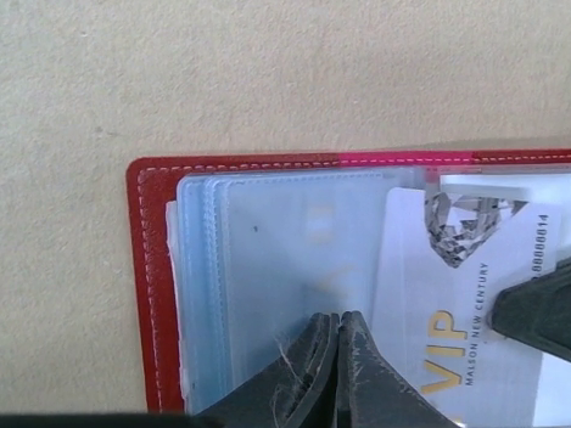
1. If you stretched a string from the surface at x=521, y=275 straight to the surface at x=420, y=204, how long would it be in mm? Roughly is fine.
approximately 40 mm
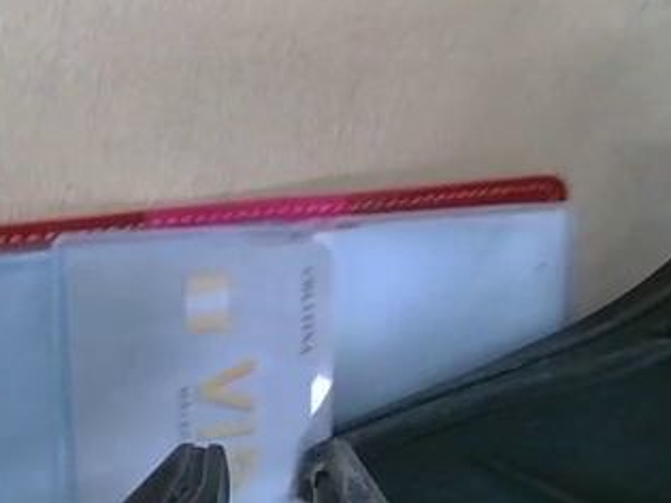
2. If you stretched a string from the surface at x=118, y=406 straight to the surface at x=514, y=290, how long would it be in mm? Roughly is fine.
approximately 99 mm
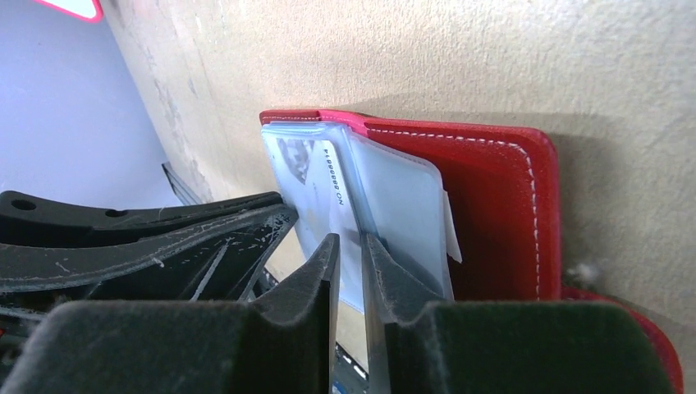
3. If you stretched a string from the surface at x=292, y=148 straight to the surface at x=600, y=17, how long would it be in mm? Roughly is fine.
approximately 118 mm
